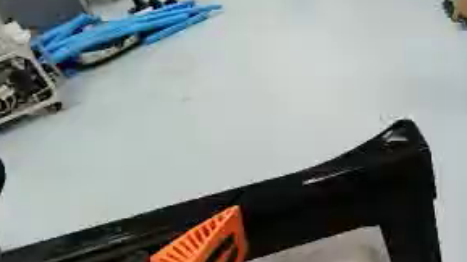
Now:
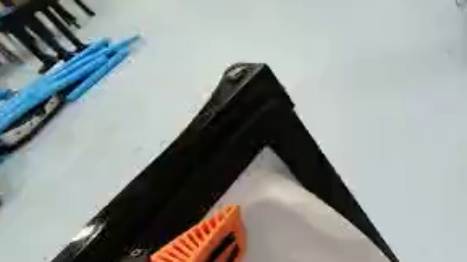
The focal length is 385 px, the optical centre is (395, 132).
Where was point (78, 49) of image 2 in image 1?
[167, 2]
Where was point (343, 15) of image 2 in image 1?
[398, 36]
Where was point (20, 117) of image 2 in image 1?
[101, 43]
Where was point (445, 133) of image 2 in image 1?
[448, 159]
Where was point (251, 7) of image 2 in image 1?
[322, 7]
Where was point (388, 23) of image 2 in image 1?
[434, 54]
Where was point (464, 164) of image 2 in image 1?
[454, 189]
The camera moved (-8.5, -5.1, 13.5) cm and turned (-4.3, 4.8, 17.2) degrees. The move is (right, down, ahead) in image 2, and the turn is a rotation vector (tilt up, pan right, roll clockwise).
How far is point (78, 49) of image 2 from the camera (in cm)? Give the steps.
Same point in image 1: (167, 2)
Lens distortion: too large to triangulate
Estimated depth: about 328.1 cm
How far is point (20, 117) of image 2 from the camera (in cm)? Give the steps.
Same point in image 1: (101, 43)
Lens distortion: too large to triangulate
Estimated depth: about 266.2 cm
